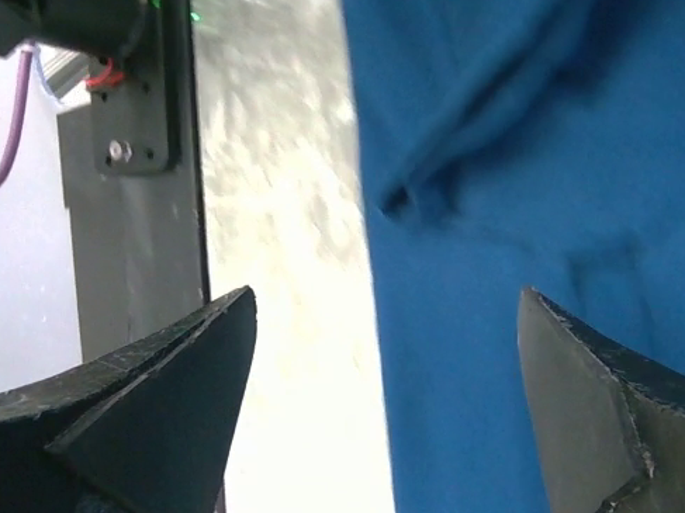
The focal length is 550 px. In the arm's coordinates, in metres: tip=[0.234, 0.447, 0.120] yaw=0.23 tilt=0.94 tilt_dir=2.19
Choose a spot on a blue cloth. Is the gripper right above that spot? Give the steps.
Blue cloth: pixel (597, 82)
Going straight down, the gripper lands at: (498, 272)
Error right in the image: about 0.042 m
Error up in the image: about 0.073 m
Image right, in the arm's axes = (cos(yaw), sin(yaw)) = (cos(0.23), sin(0.23)) = (0.974, 0.228)
Image up, in the arm's axes = (-sin(yaw), cos(yaw)) = (-0.228, 0.974)
Move = error right * image right + error up * image up = 0.042 * (0.974, 0.228) + 0.073 * (-0.228, 0.974) = (0.024, 0.081) m
Target = tip + move = (0.234, 0.447) + (0.024, 0.081) = (0.258, 0.528) m
Length of the move = sqrt(0.024^2 + 0.081^2) = 0.084 m
Lined up (within 0.02 m)? 0.084 >= 0.02, so no
